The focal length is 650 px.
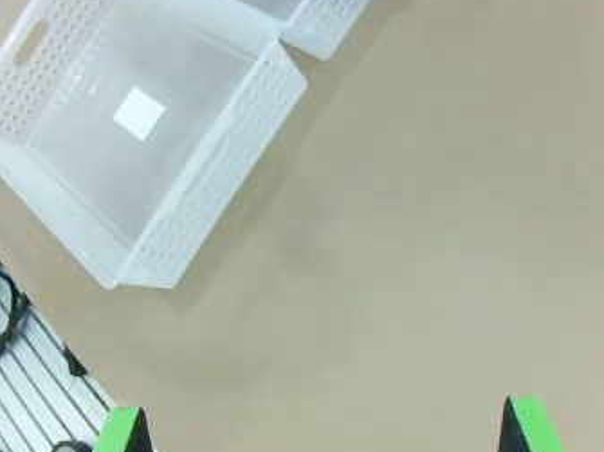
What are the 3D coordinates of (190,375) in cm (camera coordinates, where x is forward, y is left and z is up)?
(47.6, 8.4, -11.2)

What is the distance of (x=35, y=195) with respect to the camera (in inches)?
20.46

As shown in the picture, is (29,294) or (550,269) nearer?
(550,269)

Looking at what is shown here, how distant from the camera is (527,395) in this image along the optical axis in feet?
1.211

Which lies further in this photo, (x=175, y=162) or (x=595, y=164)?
(x=175, y=162)

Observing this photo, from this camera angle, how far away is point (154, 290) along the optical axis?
510 mm

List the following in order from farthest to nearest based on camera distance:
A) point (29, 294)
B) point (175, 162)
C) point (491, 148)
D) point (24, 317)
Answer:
point (24, 317) > point (29, 294) > point (175, 162) > point (491, 148)

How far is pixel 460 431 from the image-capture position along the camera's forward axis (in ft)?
1.252

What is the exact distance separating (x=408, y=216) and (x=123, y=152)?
26.9 centimetres

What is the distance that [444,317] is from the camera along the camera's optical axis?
405 millimetres

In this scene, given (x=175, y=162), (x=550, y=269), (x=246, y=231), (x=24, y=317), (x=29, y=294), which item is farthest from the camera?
(x=24, y=317)

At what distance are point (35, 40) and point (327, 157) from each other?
0.344 m

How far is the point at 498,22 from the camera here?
1.442ft

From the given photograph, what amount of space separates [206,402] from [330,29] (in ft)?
0.949

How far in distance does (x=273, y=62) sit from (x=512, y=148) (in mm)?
172

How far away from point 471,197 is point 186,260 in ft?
0.716

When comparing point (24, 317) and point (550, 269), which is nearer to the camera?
point (550, 269)

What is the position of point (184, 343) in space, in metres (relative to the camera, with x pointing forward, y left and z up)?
(0.486, 0.089, -0.089)

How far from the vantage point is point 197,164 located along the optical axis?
0.434 meters

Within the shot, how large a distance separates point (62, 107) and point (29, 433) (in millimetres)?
389

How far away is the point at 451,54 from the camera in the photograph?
44.9cm

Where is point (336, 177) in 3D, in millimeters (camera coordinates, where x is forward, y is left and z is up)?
(464, -24, 35)

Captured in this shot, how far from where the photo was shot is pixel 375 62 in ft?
1.560
